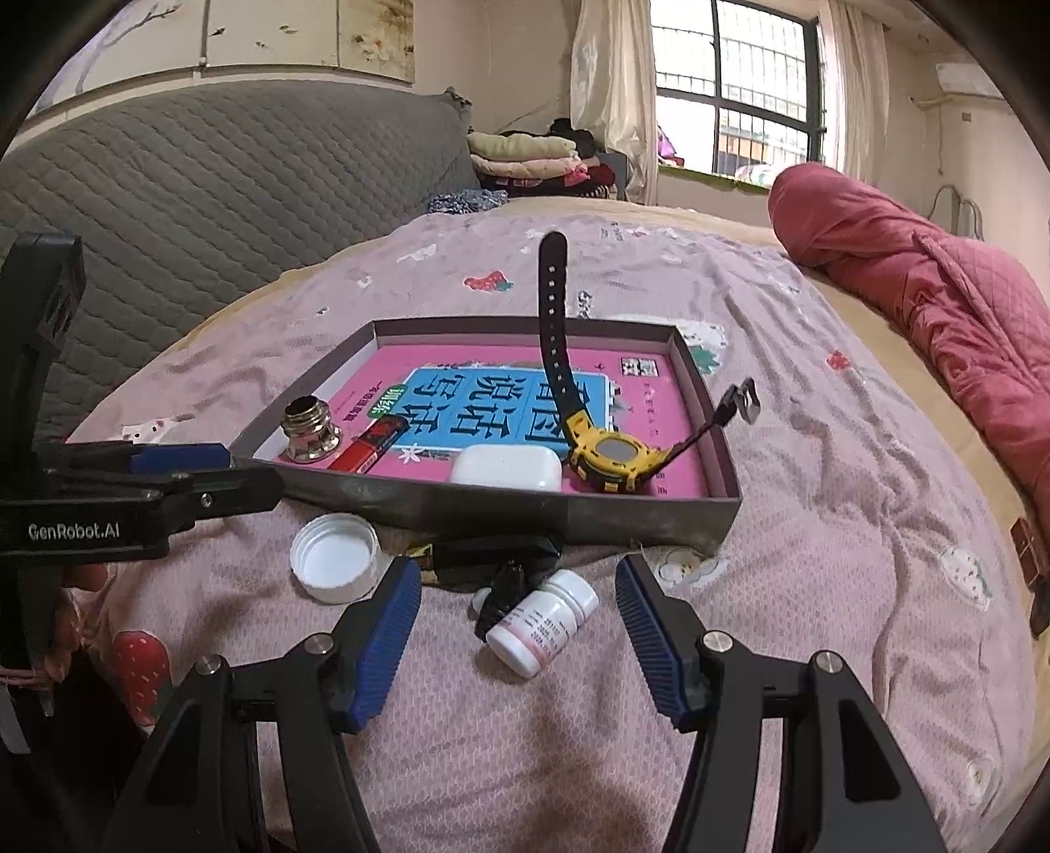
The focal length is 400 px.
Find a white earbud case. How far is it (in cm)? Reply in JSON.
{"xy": [507, 466], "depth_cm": 20.7}
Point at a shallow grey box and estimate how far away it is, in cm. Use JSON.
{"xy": [724, 477], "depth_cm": 19.0}
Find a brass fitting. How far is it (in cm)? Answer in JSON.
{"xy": [308, 429], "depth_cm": 24.1}
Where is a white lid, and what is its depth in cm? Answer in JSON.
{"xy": [336, 557], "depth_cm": 19.4}
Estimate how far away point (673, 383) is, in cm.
30.7
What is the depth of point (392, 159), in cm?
100.1
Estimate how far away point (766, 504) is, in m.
0.212
